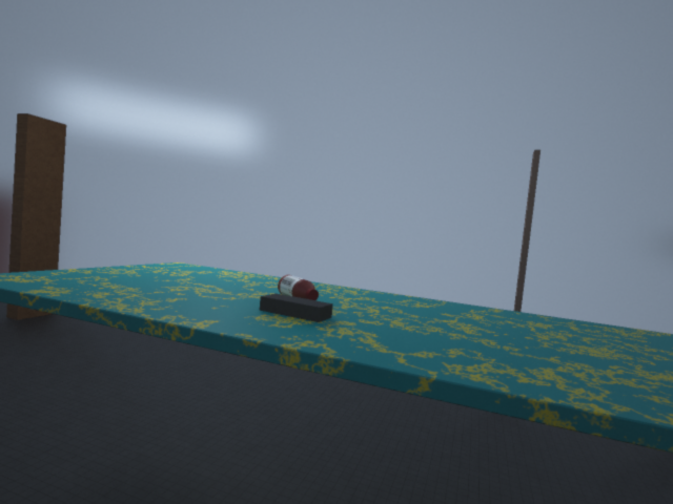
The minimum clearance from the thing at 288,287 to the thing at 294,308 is 0.054 meters.
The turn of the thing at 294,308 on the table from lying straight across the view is 25°.
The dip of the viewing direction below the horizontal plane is 3°.
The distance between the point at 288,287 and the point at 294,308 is 0.181 meters.
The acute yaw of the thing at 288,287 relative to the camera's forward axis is 33°.
